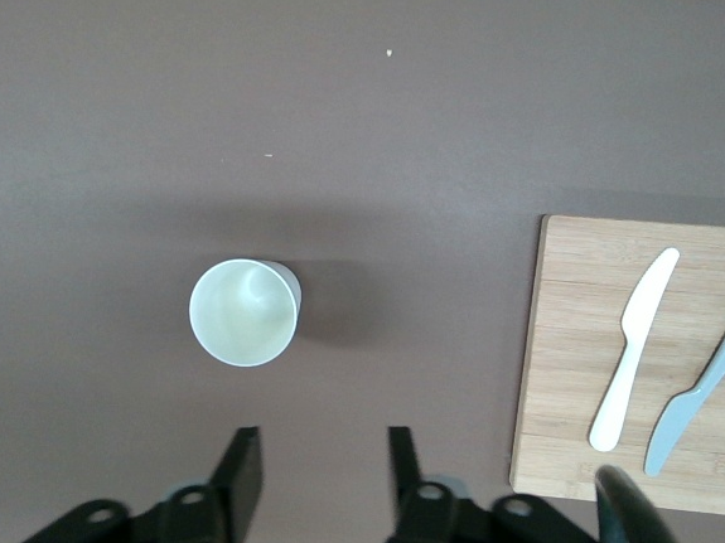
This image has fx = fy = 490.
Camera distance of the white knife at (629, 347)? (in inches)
15.3 inches
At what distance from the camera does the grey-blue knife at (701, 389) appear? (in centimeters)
39.1 centimeters
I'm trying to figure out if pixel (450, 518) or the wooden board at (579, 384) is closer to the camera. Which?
pixel (450, 518)
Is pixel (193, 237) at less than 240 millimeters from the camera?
nope
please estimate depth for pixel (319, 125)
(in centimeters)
39.5 centimeters
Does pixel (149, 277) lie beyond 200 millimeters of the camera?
yep
